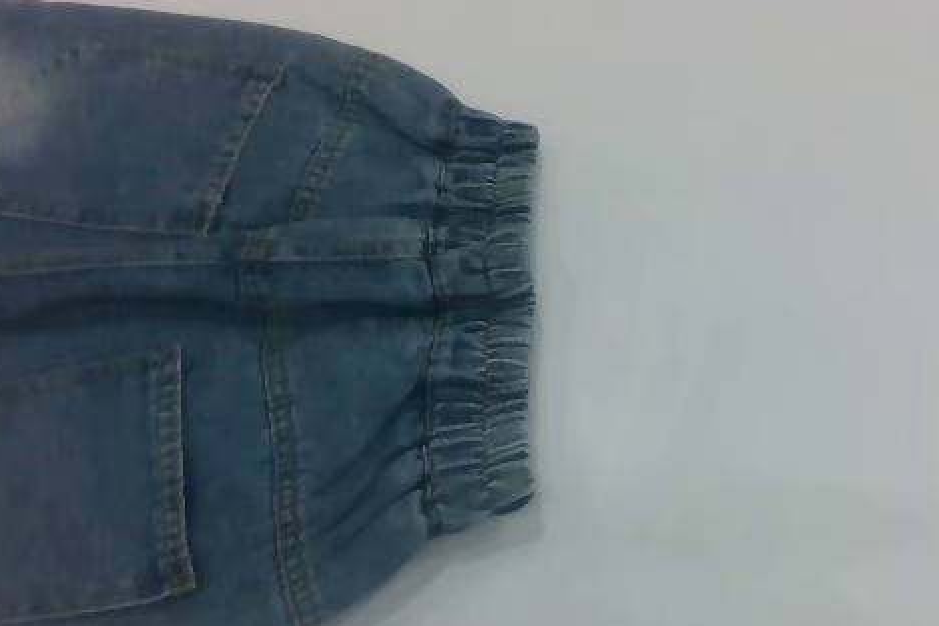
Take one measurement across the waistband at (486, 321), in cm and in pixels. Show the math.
Real size ≈ 3.9 cm
Edge pixels: (435, 321), (530, 322)
Apparent size = √((530 - 435)² + (322 - 321)²) = 95 px
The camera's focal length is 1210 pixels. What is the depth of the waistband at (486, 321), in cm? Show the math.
Depth = focal length × real size / apparent size = 1210 × 3.9 / 95 = 49.7 cm
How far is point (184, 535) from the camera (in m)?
0.443
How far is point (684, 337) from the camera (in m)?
0.500
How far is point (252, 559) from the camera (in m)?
0.437
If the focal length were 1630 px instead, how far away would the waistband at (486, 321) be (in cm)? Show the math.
Depth = focal length × real size / apparent size = 1630 × 3.9 / 95 = 66.9 cm
